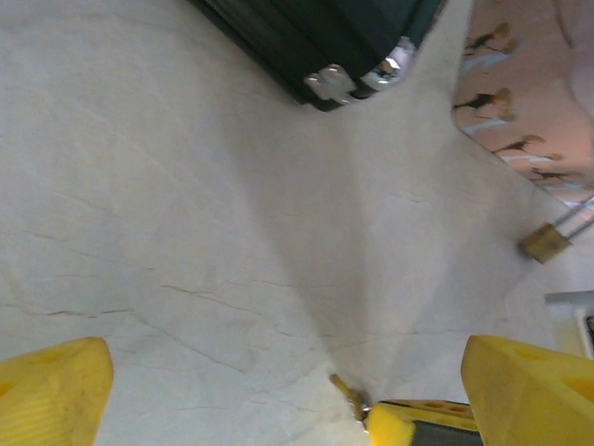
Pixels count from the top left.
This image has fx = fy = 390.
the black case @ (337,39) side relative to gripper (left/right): right
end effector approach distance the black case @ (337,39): 3.3 inches
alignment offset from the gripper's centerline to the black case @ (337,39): 0.8 inches to the right, then 2.7 inches up
